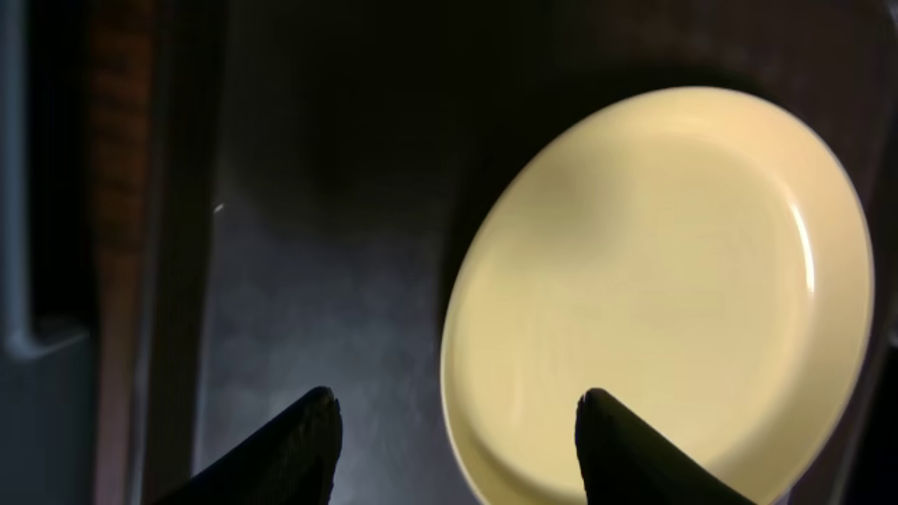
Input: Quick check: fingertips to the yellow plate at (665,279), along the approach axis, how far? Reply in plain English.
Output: Looking down the gripper's axis, the fingertips are behind the yellow plate at (665,279) by 91 millimeters.
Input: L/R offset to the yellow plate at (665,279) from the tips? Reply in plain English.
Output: Taken left-right from the claw, the yellow plate at (665,279) is located 87 millimeters to the right.
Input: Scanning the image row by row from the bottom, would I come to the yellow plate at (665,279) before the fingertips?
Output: No.
